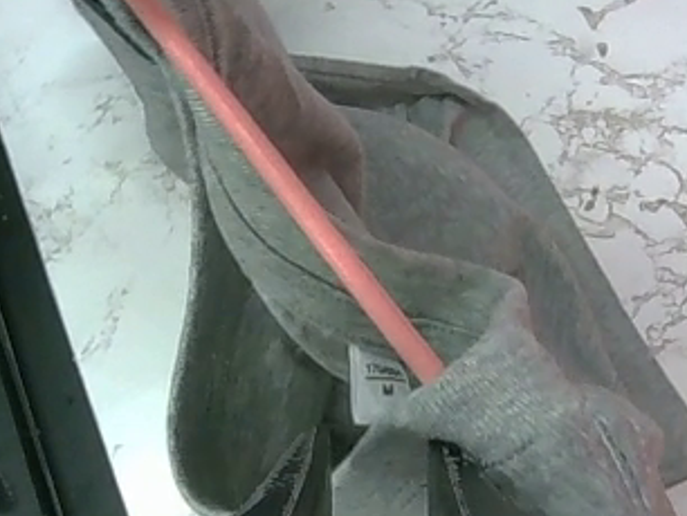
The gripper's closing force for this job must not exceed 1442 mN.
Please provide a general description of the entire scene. A crumpled grey garment lies on a pale surface with brownish, vein-like markings, and a pinkish-red rod or tube runs diagonally across it. A small tag is visible inside the garment, and a dark-edged object stands along the left side. Parts of what appears to be a gripper are visible at the bottom of the view.
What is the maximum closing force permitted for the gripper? The maximum permitted closing force is 1442 mN.
How much more distant from the viewpoint is the white label @ (378, 384) than the spot at pixel (225, 102)? 4 centimeters
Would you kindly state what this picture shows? The picture shows a close view of a piece of grey clothing on a light patterned surface, with a pinkish-red rod or tube passing over it.
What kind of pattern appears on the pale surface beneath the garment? Brownish, marble-like veining
Give me the direct distance from the white label @ (378, 384) to the spot at pixel (513, 250). 22 centimeters
